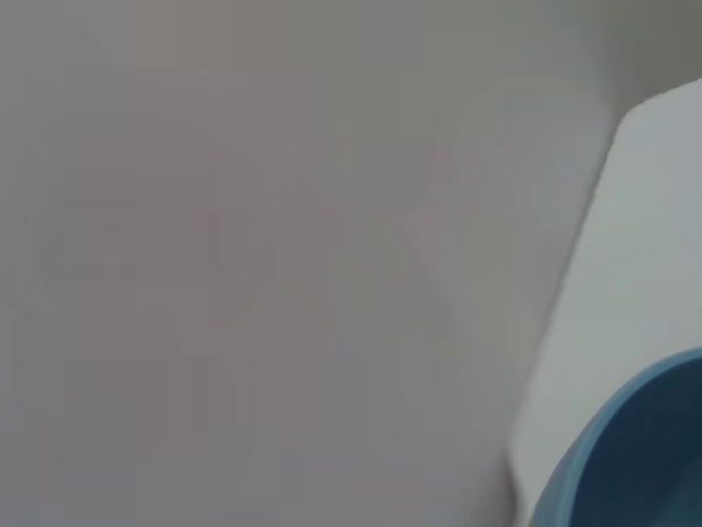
camera-nearest of the spot at pixel 561,367 and the spot at pixel 404,392	the spot at pixel 404,392
measured depth of the spot at pixel 359,130	44.5 centimeters
camera range to the spot at pixel 362,190	43.7 centimeters
the spot at pixel 223,43 z distance from camera	38.5 centimeters
measured depth of the spot at pixel 421,370	43.9 centimeters
Distance (the spot at pixel 359,130, the spot at pixel 561,367)	22.1 centimeters
direct distance the spot at pixel 223,43–the spot at pixel 422,409	24.7 centimeters
Distance (the spot at pixel 404,392, the spot at pixel 362,190)	12.9 centimeters
